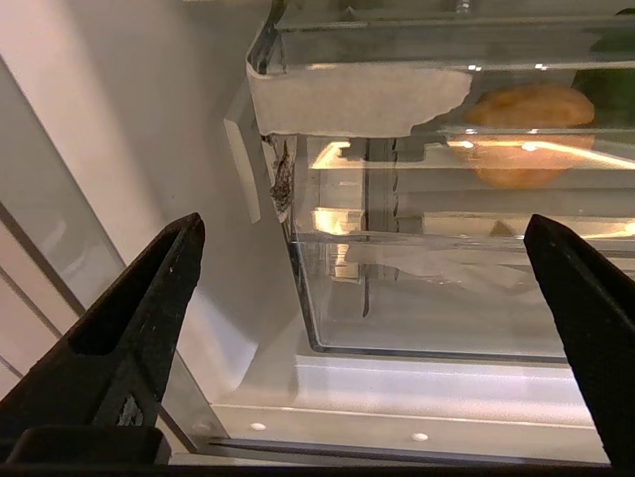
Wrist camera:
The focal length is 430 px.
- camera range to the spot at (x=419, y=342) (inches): 8
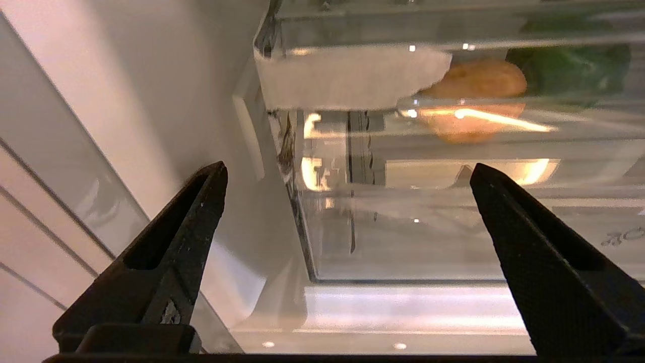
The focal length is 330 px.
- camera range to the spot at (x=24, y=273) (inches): 8
